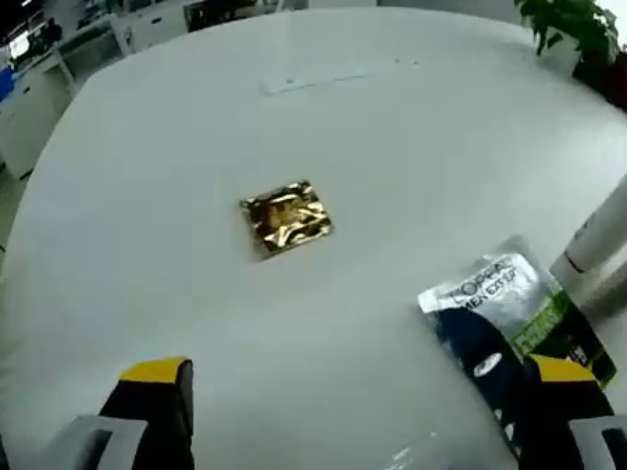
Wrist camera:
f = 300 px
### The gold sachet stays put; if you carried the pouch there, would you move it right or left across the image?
left

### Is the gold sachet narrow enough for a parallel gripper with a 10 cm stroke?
yes

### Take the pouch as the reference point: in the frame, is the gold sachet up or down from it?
up

